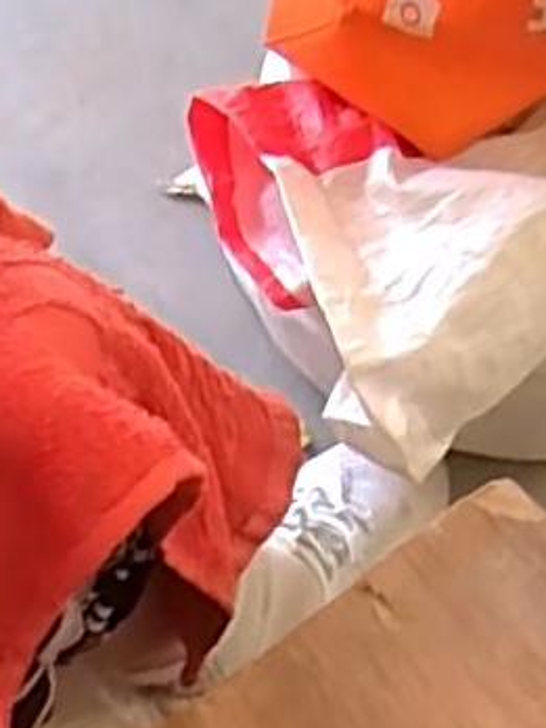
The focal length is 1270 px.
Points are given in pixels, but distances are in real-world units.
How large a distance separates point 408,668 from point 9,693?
0.126 m

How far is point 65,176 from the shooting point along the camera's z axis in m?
1.004

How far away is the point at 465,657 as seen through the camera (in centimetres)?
41.6

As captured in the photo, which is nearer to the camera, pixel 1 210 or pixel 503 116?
pixel 1 210

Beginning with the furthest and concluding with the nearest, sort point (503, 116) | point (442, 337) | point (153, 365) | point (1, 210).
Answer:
point (503, 116)
point (442, 337)
point (1, 210)
point (153, 365)

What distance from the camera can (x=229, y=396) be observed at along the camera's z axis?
0.539 metres

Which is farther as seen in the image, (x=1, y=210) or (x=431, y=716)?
(x=1, y=210)

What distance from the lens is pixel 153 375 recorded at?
402mm

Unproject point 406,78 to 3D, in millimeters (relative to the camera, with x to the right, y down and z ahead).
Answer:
(65, -137, 601)

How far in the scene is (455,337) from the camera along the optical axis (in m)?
0.539

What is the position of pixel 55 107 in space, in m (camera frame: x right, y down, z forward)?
(-0.181, -0.213, 1.042)

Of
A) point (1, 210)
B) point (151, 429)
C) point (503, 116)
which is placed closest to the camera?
point (151, 429)

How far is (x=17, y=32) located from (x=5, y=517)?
82.6cm

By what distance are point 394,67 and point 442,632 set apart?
290mm

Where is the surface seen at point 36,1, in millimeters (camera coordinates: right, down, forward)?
(-209, -320, 1095)

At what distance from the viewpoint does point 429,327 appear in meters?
0.536

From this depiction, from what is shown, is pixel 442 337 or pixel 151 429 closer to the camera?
pixel 151 429

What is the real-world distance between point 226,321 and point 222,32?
30.3 cm

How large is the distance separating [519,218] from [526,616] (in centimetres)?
19.8

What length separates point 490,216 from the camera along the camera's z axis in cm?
56.8

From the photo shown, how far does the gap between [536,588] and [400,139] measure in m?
0.278

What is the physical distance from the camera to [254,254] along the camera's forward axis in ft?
1.982

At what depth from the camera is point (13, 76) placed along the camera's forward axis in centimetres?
105.6
